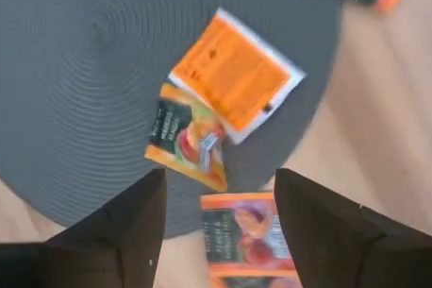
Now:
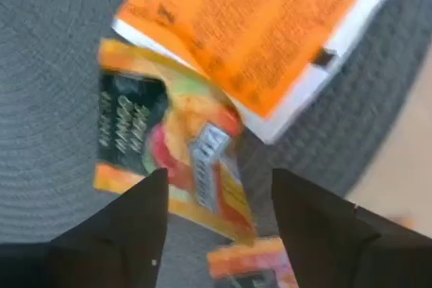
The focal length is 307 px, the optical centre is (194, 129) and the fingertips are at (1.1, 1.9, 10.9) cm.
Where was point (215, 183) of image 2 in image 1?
[209, 160]
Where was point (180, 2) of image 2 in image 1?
[204, 71]
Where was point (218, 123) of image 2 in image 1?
[214, 132]
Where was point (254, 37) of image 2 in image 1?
[237, 93]
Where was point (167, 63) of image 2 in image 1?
[193, 99]
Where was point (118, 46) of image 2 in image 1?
[169, 86]
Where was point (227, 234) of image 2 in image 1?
[212, 186]
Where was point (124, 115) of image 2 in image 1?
[168, 121]
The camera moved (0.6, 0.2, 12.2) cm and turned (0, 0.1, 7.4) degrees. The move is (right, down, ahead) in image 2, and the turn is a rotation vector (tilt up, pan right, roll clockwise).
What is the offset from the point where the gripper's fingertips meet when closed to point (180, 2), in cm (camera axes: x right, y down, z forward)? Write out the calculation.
Match in image 1: (204, 71)
Lens distortion: small
With the camera's turn undone = (204, 71) rotated by (0, -0.1, -7.4) degrees = (196, 70)
Shift in y = 70 - 2 = 68 px
Pixels from centre = 70 - 129 = -59 px
Depth = (focal length * move down - pixels from centre * move ahead) / shift = (307 * 0.2 - (-59) * 12.2) / 68 = (61.4 - (-719.8)) / 68 = 781.2 / 68 = 11.5 cm
Right of the camera = (x - centre x) * depth / focal length = (180 - 194) * 11.5 / 307 = -0.5 cm
Down from the camera = (y - centre y) * depth / focal length = (2 - 129) * 11.5 / 307 = -4.8 cm
From the fingertips = (right, down, depth) - fingertips = (-0.5, -4.8, 11.5) - (1.1, 1.9, 10.9) = (-1.6, -6.7, 0.6) cm
If I closed now, would that point be between the fingertips? no
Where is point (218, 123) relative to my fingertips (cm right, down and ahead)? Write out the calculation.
Match in image 1: (214, 132)
Lens distortion: small
With the camera's turn undone = (214, 132) rotated by (0, -0.1, -7.4) degrees = (214, 129)
Shift in y = 129 - 123 = 6 px, too small to triangulate
Depth by eye: about 10.2 cm
Right of the camera = (x - centre x) * depth / focal length = (218 - 194) * 10.2 / 307 = 0.8 cm
Down from the camera = (y - centre y) * depth / focal length = (123 - 129) * 10.2 / 307 = -0.2 cm
From the fingertips = (right, down, depth) - fingertips = (0.8, -0.2, 10.2) - (1.1, 1.9, 10.9) = (-0.3, -2.1, -0.7) cm
If I closed now, would that point be between the fingertips? no
